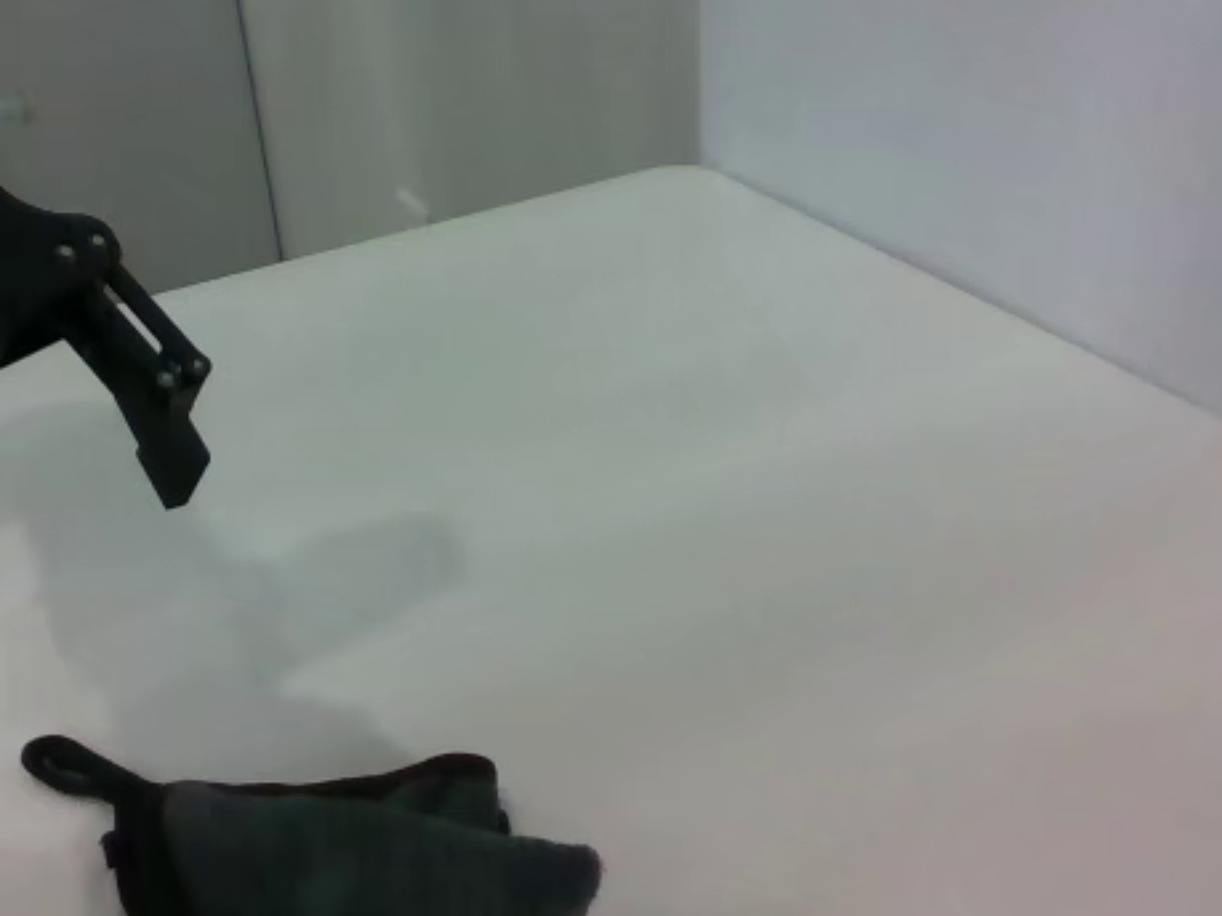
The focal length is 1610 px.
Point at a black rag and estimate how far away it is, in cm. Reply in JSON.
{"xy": [283, 901], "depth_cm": 40.6}
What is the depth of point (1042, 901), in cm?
41.0
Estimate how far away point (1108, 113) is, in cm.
60.8
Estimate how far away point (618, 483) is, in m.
0.60
